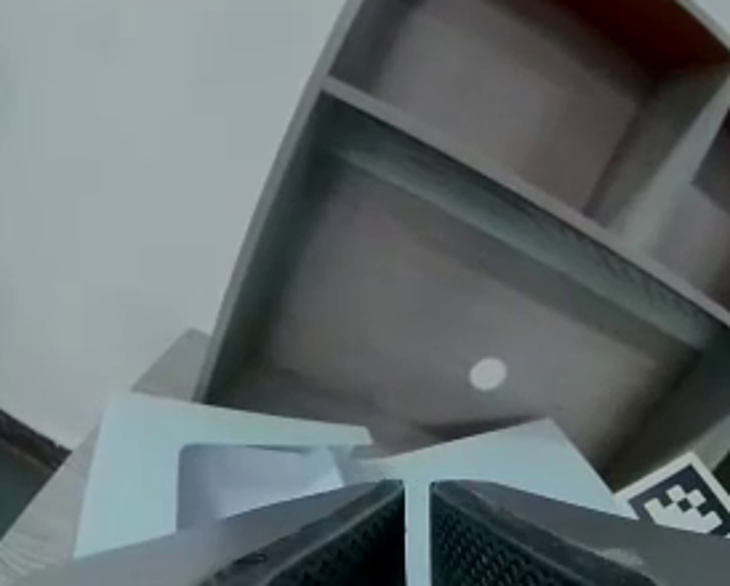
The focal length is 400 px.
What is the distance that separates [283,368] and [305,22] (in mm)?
412

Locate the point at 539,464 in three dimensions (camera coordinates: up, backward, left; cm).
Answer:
(-21.5, -44.7, -21.3)

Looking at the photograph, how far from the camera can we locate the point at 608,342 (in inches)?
19.13

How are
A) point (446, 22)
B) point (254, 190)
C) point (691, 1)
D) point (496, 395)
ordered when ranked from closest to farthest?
1. point (691, 1)
2. point (446, 22)
3. point (254, 190)
4. point (496, 395)

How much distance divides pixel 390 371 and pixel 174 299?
11.71 inches

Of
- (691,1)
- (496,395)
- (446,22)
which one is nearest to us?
(691,1)

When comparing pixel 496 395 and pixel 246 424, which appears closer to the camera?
pixel 246 424

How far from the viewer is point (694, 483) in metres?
0.189

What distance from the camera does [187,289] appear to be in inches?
19.69

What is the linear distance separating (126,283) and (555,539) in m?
0.565

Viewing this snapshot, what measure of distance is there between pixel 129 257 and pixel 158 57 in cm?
24.7

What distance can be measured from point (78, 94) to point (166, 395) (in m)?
0.377

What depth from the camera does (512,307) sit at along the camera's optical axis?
0.474 m

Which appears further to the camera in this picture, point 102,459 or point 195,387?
point 195,387

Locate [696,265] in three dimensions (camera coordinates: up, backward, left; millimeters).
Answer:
(37, -437, -443)

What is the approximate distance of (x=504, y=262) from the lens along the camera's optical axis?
0.452 meters

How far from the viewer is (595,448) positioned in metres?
0.559

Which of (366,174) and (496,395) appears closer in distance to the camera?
(366,174)

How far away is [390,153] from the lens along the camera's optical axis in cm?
40.4

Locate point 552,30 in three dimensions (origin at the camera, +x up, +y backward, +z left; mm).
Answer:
(284, -358, -197)

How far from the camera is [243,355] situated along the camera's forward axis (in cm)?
49.8

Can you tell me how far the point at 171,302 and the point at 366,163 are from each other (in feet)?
1.018

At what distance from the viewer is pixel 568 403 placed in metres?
0.527
